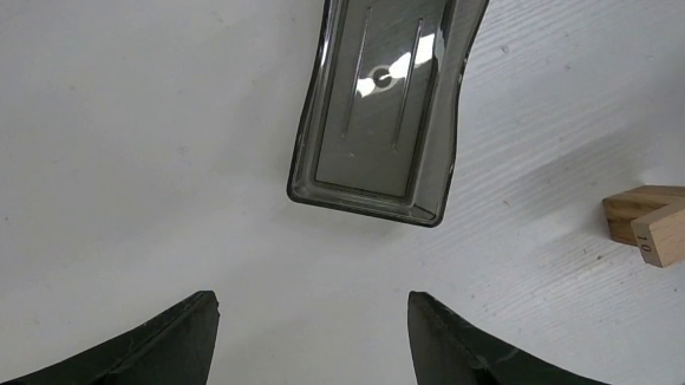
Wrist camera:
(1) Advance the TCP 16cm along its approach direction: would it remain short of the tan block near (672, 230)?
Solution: no
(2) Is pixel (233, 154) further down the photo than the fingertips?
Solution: no
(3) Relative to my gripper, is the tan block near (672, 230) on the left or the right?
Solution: right
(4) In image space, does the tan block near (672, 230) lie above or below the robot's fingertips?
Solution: above
